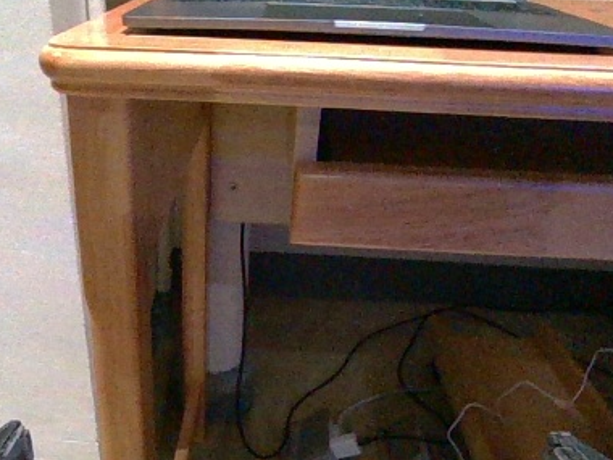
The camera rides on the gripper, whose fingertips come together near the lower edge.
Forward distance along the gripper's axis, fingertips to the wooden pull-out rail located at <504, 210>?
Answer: ~261 mm
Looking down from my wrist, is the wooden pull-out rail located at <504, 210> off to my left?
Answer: no
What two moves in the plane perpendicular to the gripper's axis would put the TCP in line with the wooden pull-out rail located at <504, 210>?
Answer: 145 mm to the right and 58 mm down
